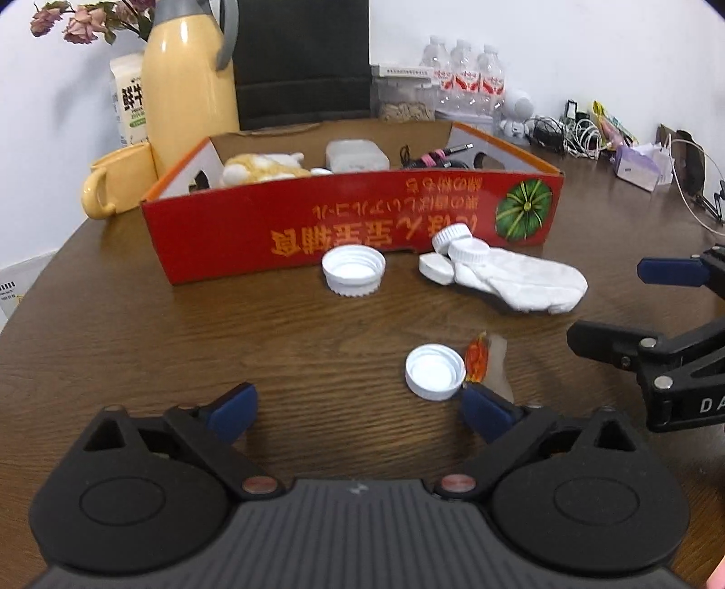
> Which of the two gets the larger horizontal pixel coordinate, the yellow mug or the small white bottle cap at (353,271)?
the small white bottle cap
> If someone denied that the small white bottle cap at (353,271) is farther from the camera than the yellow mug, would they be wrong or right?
right
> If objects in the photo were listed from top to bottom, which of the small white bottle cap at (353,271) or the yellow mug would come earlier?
the yellow mug
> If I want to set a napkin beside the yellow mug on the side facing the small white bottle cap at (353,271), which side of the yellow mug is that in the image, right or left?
right
